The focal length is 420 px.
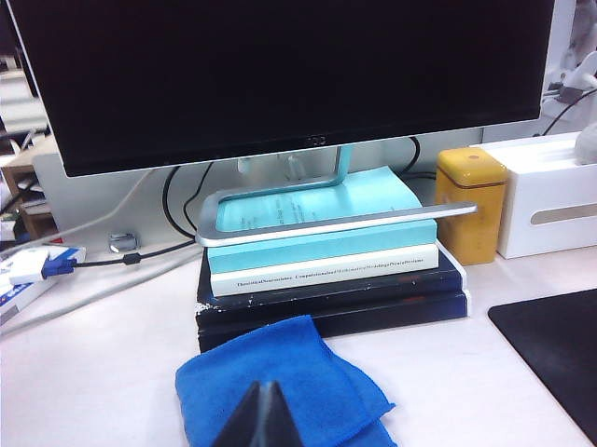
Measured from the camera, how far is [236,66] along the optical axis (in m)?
0.432

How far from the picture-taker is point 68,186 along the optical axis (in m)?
0.632

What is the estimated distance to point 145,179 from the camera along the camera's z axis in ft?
2.105

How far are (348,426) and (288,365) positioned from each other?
3.26 inches

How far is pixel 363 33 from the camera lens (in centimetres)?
43.6

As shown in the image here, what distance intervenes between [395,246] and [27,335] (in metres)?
0.450

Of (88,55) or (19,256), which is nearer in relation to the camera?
(88,55)

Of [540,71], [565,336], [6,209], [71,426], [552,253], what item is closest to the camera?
[71,426]

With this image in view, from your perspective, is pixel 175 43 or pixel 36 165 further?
pixel 36 165

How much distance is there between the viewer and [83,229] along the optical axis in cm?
66.4

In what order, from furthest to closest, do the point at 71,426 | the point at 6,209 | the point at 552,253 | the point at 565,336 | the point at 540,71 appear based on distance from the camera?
the point at 6,209, the point at 552,253, the point at 540,71, the point at 565,336, the point at 71,426

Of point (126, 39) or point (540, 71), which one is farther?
point (540, 71)

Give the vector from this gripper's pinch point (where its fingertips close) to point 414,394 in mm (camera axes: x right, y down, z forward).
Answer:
(111, 122, 298)

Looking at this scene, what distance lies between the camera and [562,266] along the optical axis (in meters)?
0.553

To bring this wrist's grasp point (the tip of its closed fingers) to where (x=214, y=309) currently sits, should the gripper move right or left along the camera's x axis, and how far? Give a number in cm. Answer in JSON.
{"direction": "left", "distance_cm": 8.6}

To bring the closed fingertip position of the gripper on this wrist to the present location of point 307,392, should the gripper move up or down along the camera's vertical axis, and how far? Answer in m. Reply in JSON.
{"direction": "down", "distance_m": 0.114}

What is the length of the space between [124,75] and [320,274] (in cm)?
28.6

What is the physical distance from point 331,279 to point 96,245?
41.7cm

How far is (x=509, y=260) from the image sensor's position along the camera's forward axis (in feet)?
1.888

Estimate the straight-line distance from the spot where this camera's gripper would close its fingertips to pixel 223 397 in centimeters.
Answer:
30.5

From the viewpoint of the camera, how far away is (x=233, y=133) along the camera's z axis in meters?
0.462

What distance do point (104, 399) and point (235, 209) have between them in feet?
0.828

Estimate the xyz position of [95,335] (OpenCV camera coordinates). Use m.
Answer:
(-0.244, 0.133, 0.500)

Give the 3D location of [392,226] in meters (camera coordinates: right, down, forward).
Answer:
(0.100, 0.005, 0.479)

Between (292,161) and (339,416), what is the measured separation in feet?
1.251

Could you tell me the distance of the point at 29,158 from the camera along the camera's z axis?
699 mm

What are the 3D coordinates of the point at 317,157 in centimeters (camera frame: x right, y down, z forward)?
(2.1, -9.9, 65.0)
